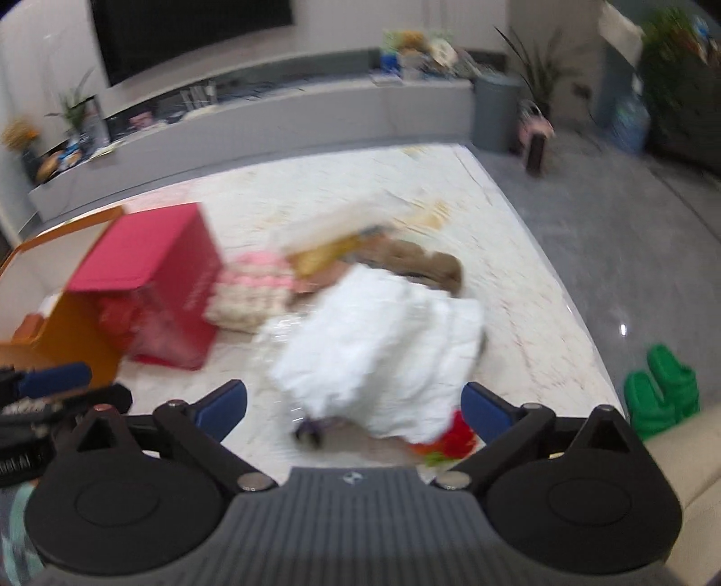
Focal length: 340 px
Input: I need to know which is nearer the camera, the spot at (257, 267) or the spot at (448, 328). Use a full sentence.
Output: Of the spot at (257, 267) and the spot at (448, 328), the camera is closer to the spot at (448, 328).
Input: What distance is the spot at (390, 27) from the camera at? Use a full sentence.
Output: In camera coordinates, the spot at (390, 27) has a depth of 132.2 cm.
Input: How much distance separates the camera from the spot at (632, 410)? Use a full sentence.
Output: The spot at (632, 410) has a depth from the camera of 57.1 cm.
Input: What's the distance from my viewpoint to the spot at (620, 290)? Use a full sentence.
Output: The distance from the camera to the spot at (620, 290) is 81.3 cm.
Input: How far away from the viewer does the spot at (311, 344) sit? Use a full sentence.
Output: From the lens, the spot at (311, 344) is about 22.5 cm away.
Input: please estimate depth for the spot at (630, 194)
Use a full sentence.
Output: The camera is separated from the spot at (630, 194) by 117.3 cm.
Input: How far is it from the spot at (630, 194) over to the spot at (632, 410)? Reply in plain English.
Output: Straight-line distance, the spot at (630, 194) to the spot at (632, 410): 120.1 cm.
